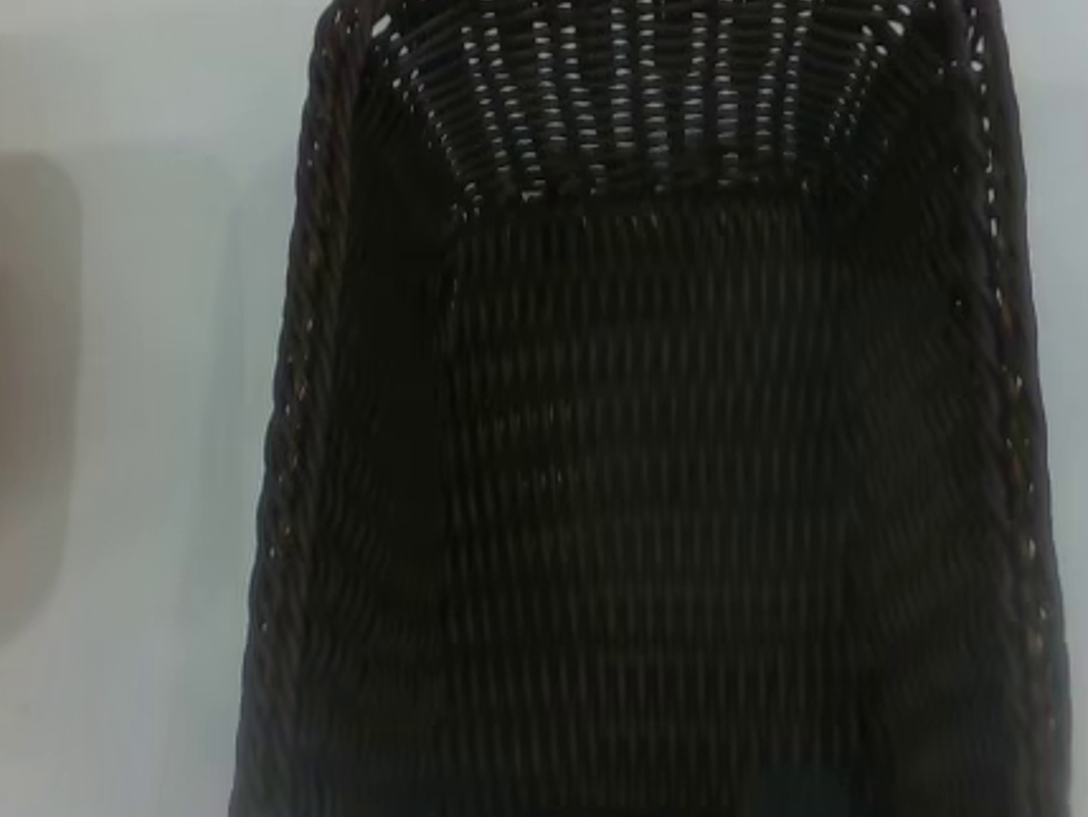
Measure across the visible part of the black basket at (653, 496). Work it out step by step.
Real size ≈ 20.0 cm
Opposite edges: (268, 474), (1044, 465)
Size in pixels = √((1044 - 268)² + (474 - 465)²) = 776 px
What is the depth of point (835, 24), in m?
0.476
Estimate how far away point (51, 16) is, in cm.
63.0
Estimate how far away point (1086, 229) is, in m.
0.523
